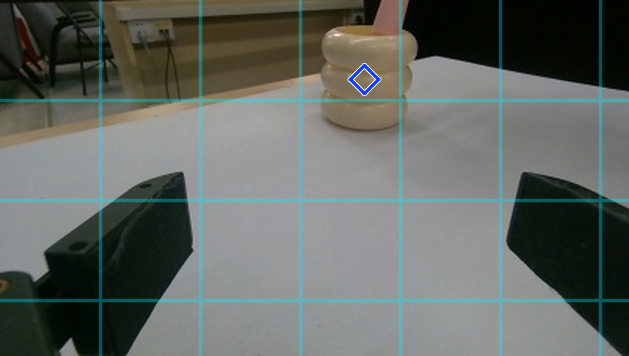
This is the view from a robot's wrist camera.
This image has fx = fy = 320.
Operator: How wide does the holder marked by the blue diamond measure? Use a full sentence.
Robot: The physical width of the holder marked by the blue diamond comes out to 0.099 m.
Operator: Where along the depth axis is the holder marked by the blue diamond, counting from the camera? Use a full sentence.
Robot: The distance between the lens and the holder marked by the blue diamond is 0.336 m.
